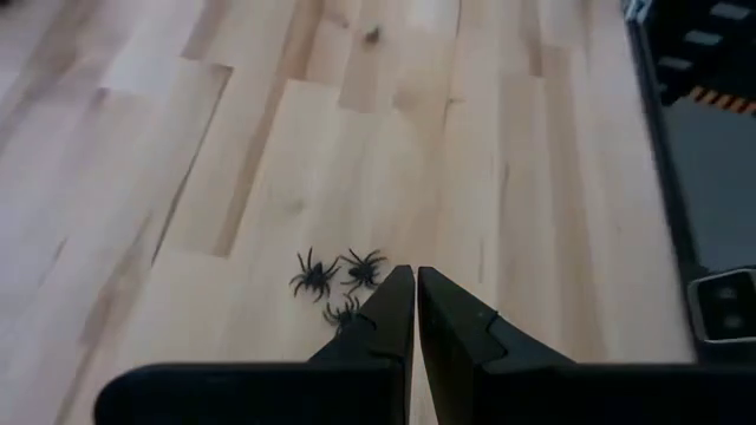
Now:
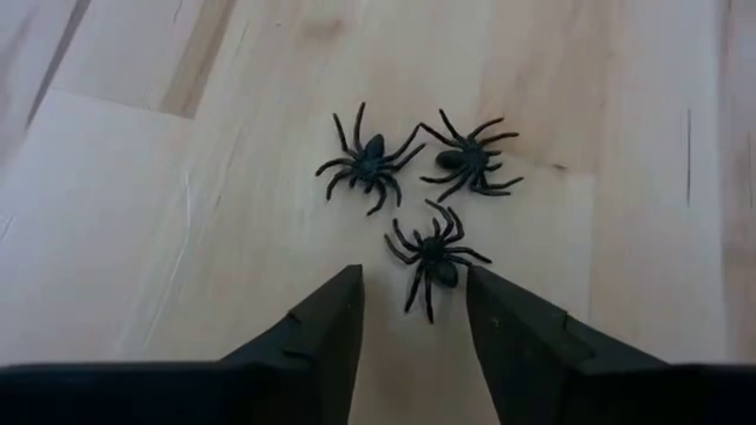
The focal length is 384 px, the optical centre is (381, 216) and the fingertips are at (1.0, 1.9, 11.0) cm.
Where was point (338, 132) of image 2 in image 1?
[300, 262]
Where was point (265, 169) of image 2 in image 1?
[264, 283]
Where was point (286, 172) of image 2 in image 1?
[274, 285]
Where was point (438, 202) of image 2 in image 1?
[349, 293]
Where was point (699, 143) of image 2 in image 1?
[487, 255]
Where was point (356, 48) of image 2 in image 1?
[309, 216]
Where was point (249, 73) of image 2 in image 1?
[257, 233]
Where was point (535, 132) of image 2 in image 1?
[398, 254]
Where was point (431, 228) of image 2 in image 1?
[344, 307]
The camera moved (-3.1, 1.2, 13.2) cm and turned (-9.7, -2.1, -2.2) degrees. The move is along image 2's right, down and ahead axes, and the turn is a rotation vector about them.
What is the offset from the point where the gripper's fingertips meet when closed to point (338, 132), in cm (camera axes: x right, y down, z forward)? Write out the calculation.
In image 1: (300, 262)
Lens distortion: small
Corrected for the turn = (300, 262) rotated by (9.7, 2.1, 2.2) degrees = (315, 194)
Disparity in y = 194 - 132 = 62 px
Pixels from centre = 194 - 216 = -22 px
Depth = (focal length * move down - pixels from centre * move ahead) / disparity = (384 * 1.2 - (-22) * 13.2) / 62 = (460.8 - (-290.4)) / 62 = 751.2 / 62 = 12.1 cm
Right of the camera = (x - centre x) * depth / focal length = (338 - 381) * 12.1 / 384 = -1.4 cm
Down from the camera = (y - centre y) * depth / focal length = (132 - 216) * 12.1 / 384 = -2.6 cm
From the fingertips = (right, down, depth) - fingertips = (-1.4, -2.6, 12.1) - (1.0, 1.9, 11.0) = (-2.4, -4.5, 1.1) cm
If I closed now, would that point be between the fingertips? no
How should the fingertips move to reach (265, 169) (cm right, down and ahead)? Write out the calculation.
In image 1: (264, 283)
Lens distortion: small
Corrected for the turn = (264, 283) rotated by (9.7, 2.1, 2.2) degrees = (280, 213)
Disparity in y = 213 - 169 = 44 px
Pixels from centre = 213 - 216 = -3 px
Depth = (focal length * move down - pixels from centre * move ahead) / disparity = (384 * 1.2 - (-3) * 13.2) / 44 = (460.8 - (-39.6)) / 44 = 500.4 / 44 = 11.4 cm
Right of the camera = (x - centre x) * depth / focal length = (265 - 381) * 11.4 / 384 = -3.4 cm
Down from the camera = (y - centre y) * depth / focal length = (169 - 216) * 11.4 / 384 = -1.4 cm
From the fingertips = (right, down, depth) - fingertips = (-3.4, -1.4, 11.4) - (1.0, 1.9, 11.0) = (-4.4, -3.3, 0.4) cm
If I closed now, would that point be between the fingertips? no
